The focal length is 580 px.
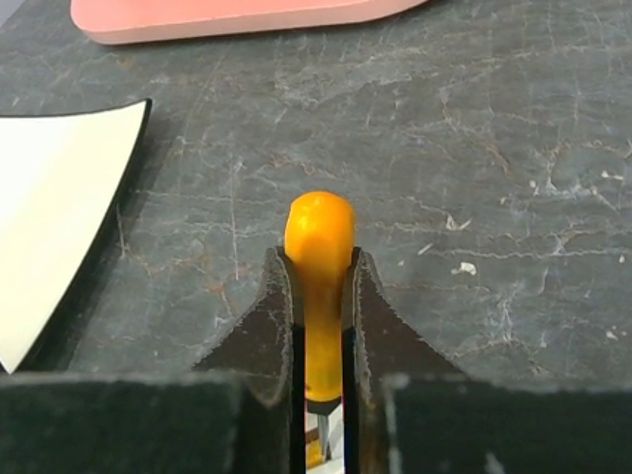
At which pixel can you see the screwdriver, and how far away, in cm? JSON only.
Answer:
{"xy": [318, 232], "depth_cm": 12.7}

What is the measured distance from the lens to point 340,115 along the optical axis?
0.34 meters

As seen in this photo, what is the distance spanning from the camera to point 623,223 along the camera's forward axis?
239mm

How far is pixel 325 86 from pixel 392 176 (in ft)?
0.30

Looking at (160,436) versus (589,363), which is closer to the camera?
(160,436)

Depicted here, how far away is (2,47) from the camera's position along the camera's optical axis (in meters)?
0.60

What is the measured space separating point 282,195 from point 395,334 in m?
0.23

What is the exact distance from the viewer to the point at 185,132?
395 mm

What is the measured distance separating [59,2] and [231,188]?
1.300 feet

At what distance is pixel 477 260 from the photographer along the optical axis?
26.0 centimetres

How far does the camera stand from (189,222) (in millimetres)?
349

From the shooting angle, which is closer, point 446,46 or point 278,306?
point 278,306

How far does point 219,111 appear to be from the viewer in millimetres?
391

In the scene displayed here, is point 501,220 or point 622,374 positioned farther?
point 501,220

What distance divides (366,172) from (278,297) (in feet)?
0.66

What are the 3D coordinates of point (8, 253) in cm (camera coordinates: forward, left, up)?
(38.7, 20.3, -1.0)

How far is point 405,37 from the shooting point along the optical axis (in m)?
0.35

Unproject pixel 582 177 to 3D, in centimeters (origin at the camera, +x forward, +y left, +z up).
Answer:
(25.7, -12.1, 2.7)
